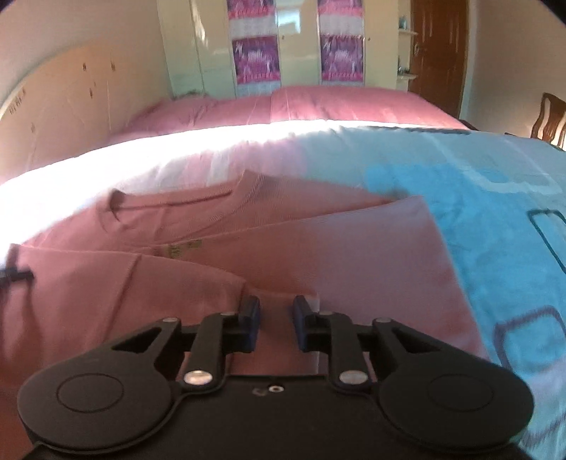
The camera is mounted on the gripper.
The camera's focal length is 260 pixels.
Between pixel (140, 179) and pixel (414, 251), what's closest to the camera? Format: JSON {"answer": "pixel (414, 251)"}
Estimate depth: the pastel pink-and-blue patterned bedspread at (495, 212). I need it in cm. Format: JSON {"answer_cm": 21.2}
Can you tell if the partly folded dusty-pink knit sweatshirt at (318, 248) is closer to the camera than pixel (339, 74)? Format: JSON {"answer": true}
